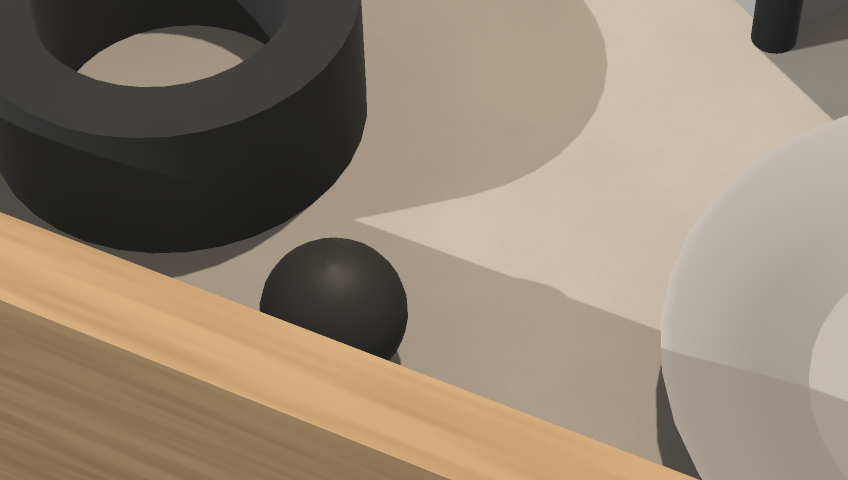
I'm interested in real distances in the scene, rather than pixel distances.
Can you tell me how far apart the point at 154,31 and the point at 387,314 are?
0.163 m

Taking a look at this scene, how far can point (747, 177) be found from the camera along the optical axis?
1.877 ft

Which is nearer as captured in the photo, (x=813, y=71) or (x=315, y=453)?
(x=315, y=453)

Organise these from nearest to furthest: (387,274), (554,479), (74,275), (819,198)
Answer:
(554,479) < (74,275) < (387,274) < (819,198)

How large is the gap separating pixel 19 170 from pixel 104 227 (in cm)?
3.0

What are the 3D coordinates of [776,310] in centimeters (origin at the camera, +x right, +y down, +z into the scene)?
(9.6, 1.9, 55.7)

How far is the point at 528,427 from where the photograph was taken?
390 mm

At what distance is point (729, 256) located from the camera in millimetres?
559

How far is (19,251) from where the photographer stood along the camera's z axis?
42.1 cm

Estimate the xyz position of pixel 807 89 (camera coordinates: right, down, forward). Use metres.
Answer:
(0.118, -0.046, 0.625)

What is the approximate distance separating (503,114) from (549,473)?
25.1cm

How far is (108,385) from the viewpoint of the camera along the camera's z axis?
0.417 m

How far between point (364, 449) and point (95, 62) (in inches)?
11.13

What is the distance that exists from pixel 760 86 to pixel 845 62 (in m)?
0.029

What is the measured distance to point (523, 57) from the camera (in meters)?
0.636

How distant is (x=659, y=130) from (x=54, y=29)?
18.5cm

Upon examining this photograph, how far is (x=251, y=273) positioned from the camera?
1.906ft

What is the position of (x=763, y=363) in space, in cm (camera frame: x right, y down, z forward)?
(9.1, 3.3, 54.5)

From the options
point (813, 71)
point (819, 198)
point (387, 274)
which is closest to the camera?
point (387, 274)

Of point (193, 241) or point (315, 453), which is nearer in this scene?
point (315, 453)

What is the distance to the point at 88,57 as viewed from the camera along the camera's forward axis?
2.094ft

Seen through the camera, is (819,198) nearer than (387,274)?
No

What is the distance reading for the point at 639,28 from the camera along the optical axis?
644 mm
